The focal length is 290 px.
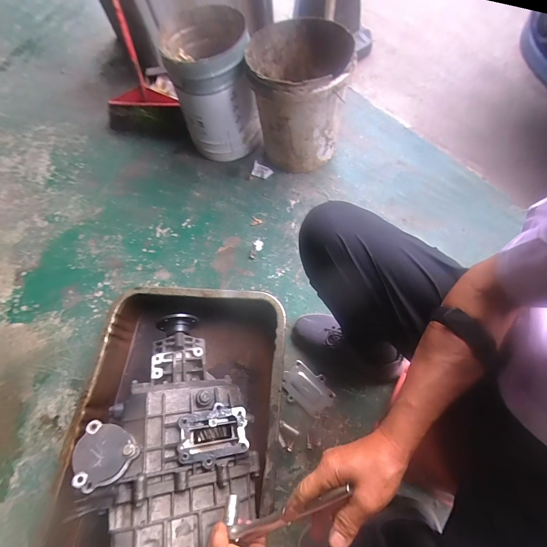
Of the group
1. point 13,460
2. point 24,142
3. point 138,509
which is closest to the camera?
point 138,509

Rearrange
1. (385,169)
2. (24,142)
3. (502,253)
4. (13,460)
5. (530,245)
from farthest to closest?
(24,142)
(385,169)
(13,460)
(502,253)
(530,245)

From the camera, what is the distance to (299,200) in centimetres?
95.9

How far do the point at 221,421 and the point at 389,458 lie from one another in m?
0.340

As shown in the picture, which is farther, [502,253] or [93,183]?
[93,183]

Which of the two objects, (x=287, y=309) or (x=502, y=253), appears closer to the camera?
(x=502, y=253)

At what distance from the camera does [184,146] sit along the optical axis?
109.0 cm

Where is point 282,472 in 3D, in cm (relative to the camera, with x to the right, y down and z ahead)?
(2.0, 43.5, 64.9)

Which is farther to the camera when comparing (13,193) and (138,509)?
(13,193)

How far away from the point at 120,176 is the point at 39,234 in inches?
12.62

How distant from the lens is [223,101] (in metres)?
0.808

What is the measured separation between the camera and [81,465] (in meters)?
0.436

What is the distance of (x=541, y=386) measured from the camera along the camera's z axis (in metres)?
0.323

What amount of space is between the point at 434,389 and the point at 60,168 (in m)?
1.323

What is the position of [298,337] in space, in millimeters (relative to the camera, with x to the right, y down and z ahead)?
(64, 160, 740)

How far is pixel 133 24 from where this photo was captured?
102.1 centimetres

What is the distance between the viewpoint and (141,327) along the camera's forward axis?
0.787 metres

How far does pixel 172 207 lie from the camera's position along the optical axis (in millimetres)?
972

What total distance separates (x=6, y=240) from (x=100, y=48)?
0.957 metres

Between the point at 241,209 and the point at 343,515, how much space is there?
811 millimetres

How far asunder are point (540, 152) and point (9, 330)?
187.5 centimetres

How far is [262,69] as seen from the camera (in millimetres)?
907

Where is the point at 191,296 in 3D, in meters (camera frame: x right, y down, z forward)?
(-0.205, 0.056, 0.730)
